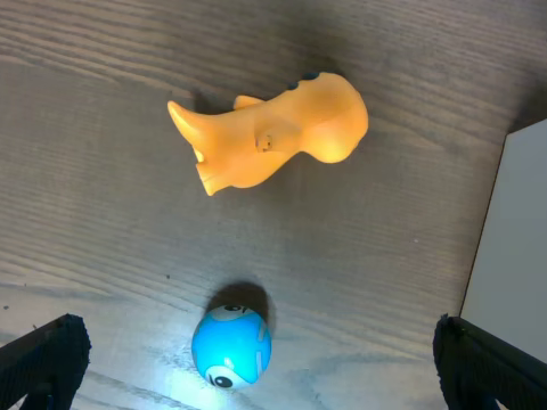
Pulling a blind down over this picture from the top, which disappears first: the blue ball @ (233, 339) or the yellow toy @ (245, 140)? the yellow toy
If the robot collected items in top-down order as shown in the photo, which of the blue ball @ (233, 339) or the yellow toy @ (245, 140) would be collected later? the blue ball
